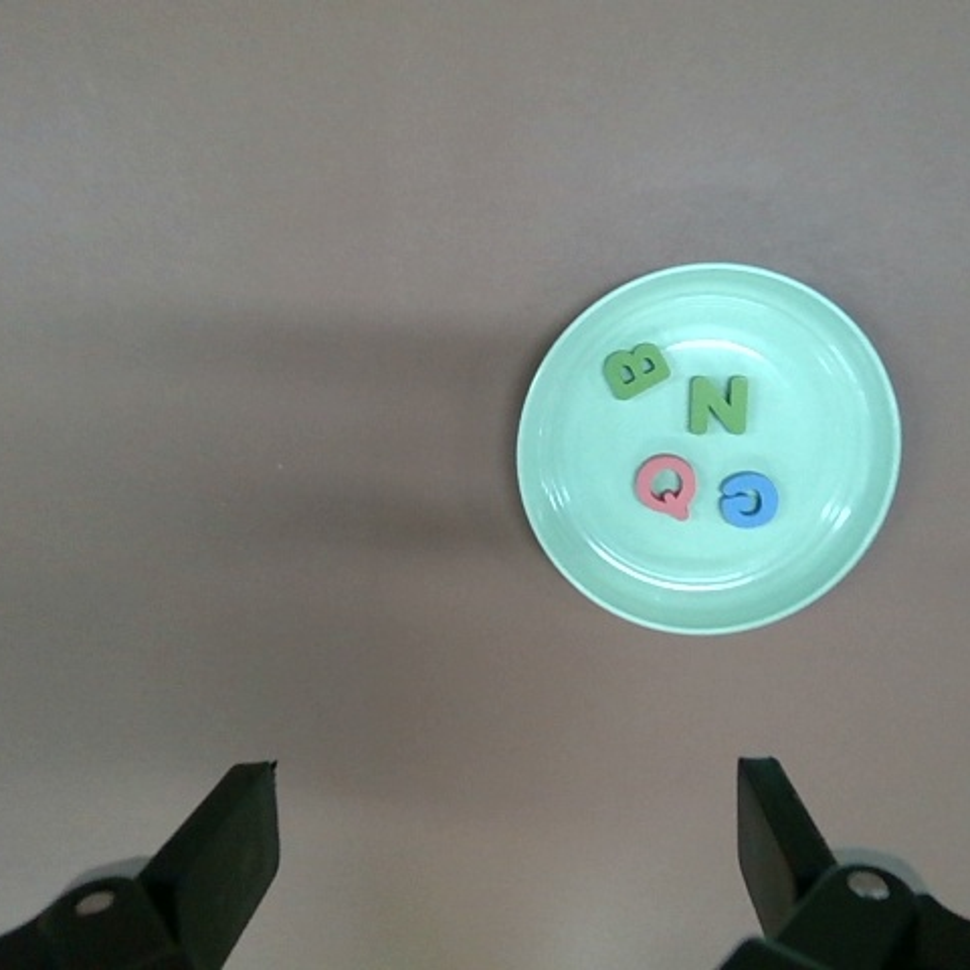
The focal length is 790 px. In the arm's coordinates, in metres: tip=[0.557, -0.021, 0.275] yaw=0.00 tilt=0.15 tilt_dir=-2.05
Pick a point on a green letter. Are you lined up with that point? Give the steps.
Green letter: at (704, 399)
Where the gripper would land: (568, 475)
Offset right in the picture ≈ 0.071 m
Offset up in the picture ≈ 0.041 m
Picture right, in the arm's axes = (cos(yaw), sin(yaw)) = (cos(0.00), sin(0.00)) = (1.000, 0.000)
Picture up, in the arm's axes = (-sin(yaw), cos(yaw)) = (0.000, 1.000)
Move = offset right · picture right + offset up · picture up = 0.071 · (1.000, 0.000) + 0.041 · (0.000, 1.000) = (0.071, 0.041) m
Target = tip + move = (0.557, -0.021) + (0.071, 0.041) = (0.628, 0.020) m
Distance to move = √(0.071² + 0.041²) = 0.082 m
Lined up (within 0.02 m)? 0.082 ≥ 0.02, so no
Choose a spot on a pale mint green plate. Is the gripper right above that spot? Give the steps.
Pale mint green plate: at (785, 479)
Where the gripper would land: (568, 475)
Offset right in the picture ≈ 0.117 m
Offset up in the picture ≈ -0.004 m
Picture right, in the arm's axes = (cos(yaw), sin(yaw)) = (cos(0.00), sin(0.00)) = (1.000, 0.000)
Picture up, in the arm's axes = (-sin(yaw), cos(yaw)) = (0.000, 1.000)
Move = offset right · picture right + offset up · picture up = 0.117 · (1.000, 0.000) + (-0.004) · (0.000, 1.000) = (0.117, -0.004) m
Target = tip + move = (0.557, -0.021) + (0.117, -0.004) = (0.674, -0.025) m
Distance to move = √(0.117² + (-0.004)²) = 0.117 m
Lined up (within 0.02 m)? 0.117 ≥ 0.02, so no
